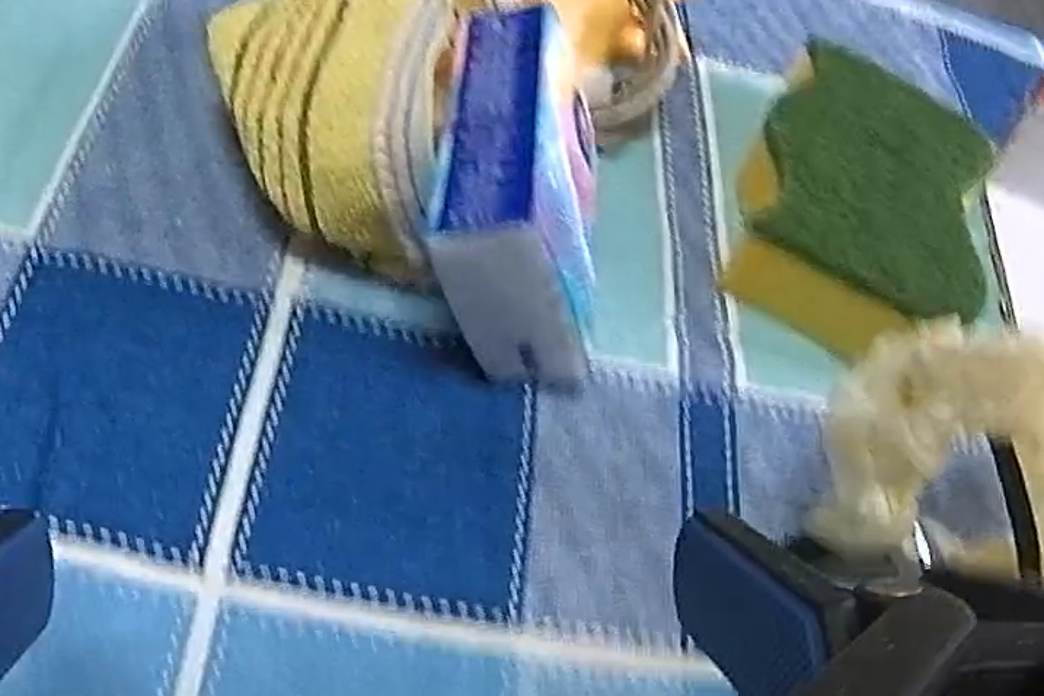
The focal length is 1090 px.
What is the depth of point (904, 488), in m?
0.208
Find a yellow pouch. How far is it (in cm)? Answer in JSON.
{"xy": [328, 96], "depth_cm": 24.2}
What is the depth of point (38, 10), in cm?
30.5
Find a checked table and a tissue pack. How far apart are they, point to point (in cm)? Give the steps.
Checked table: at (111, 388), depth ≈ 22.9 cm
Tissue pack: at (508, 214), depth ≈ 21.0 cm
Difference in the image plane ≈ 9.0 cm
Depth difference = 22.9 − 21.0 = 1.9 cm
Straight-line distance = √(difference in the image plane² + depth difference²) = √(9.0² + 1.9²) = 9.2 cm
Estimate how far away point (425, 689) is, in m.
0.197
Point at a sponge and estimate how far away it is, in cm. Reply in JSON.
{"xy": [868, 187], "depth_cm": 27.3}
